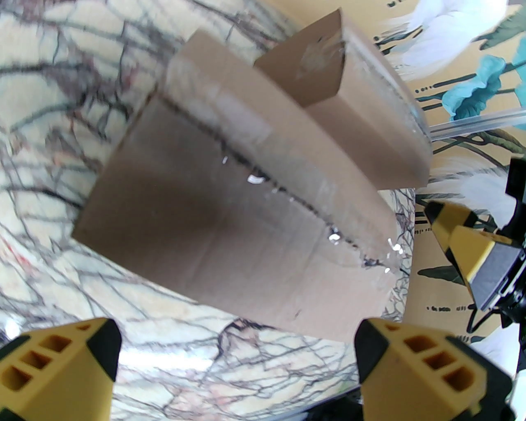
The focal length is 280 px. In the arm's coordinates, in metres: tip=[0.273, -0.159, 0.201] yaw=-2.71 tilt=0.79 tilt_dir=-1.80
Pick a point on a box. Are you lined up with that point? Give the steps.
Box: pixel (327, 66)
Where the gripper would land, going straight down: (122, 268)
Offset right in the image ≈ 0.137 m
Offset up in the image ≈ 0.188 m
Image right, in the arm's axes = (cos(yaw), sin(yaw)) = (cos(-2.71), sin(-2.71)) = (-0.908, -0.418)
Image up, in the arm's axes = (-sin(yaw), cos(yaw)) = (0.418, -0.908)
Move = offset right * image right + offset up * image up = 0.137 * (-0.908, -0.418) + 0.188 * (0.418, -0.908) = (-0.046, -0.228) m
New position = tip + move = (0.273, -0.159) + (-0.046, -0.228) = (0.227, -0.387) m
Distance to move = sqrt((-0.046)^2 + (-0.228)^2) = 0.233 m
Lined up (within 0.02 m)? 0.233 >= 0.02, so no
